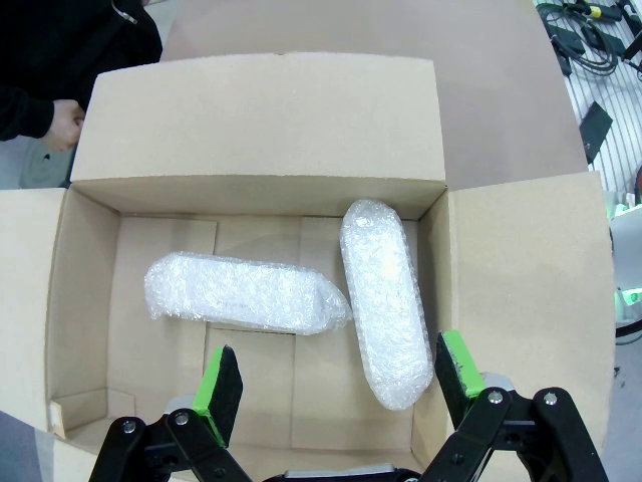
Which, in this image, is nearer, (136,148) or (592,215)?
(592,215)

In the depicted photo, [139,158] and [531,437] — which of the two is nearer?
[531,437]

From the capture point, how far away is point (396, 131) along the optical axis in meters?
0.284

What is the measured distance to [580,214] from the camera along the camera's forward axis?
218 mm

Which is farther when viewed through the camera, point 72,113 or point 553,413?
point 72,113

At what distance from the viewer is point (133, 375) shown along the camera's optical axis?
35.1cm

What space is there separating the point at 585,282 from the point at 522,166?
0.227 meters

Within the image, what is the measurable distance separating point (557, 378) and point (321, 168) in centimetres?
24.1

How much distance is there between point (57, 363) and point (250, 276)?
0.707 feet

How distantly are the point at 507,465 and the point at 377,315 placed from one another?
0.164 metres

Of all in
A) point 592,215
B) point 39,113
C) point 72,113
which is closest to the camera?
point 592,215

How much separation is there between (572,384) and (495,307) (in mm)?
86

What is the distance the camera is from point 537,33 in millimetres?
436

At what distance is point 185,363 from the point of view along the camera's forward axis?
0.353 meters

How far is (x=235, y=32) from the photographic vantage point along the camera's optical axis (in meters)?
0.436

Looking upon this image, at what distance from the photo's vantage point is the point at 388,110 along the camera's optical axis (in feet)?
0.940

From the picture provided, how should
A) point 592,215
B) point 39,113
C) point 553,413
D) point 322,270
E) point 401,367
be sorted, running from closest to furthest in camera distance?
1. point 553,413
2. point 592,215
3. point 401,367
4. point 322,270
5. point 39,113

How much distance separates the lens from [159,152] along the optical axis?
0.286 metres

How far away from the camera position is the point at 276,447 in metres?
0.334

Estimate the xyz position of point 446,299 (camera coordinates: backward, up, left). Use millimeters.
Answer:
(-278, -44, -102)

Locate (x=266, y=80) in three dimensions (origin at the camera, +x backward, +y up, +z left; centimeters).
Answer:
(-29.4, 14.3, 4.7)

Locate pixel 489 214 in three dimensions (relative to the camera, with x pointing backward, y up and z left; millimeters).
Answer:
(-261, 24, -132)

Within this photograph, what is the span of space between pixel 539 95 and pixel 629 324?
0.456m
